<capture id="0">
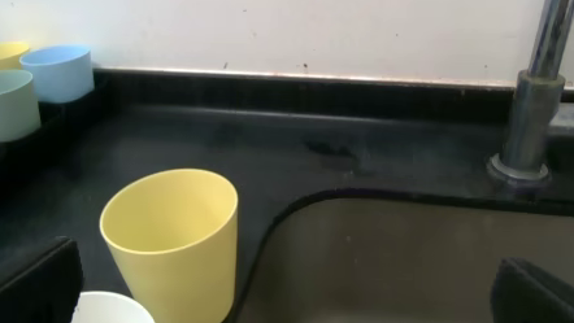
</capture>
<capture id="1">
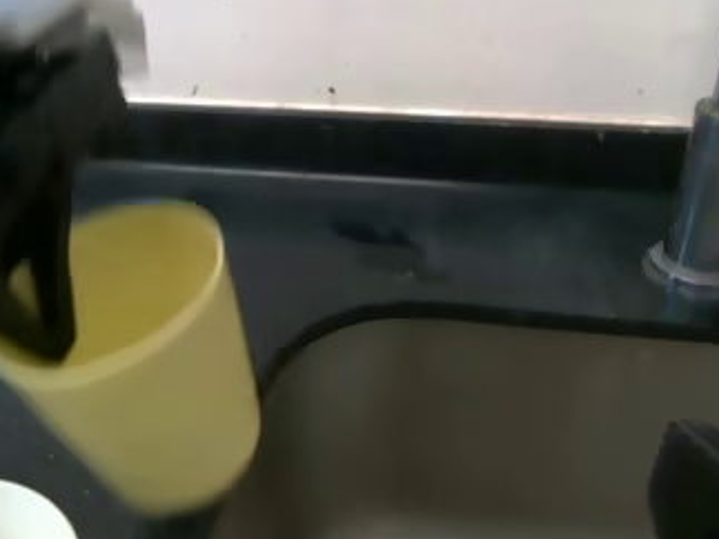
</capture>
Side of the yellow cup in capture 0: left.
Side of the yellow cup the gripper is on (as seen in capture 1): right
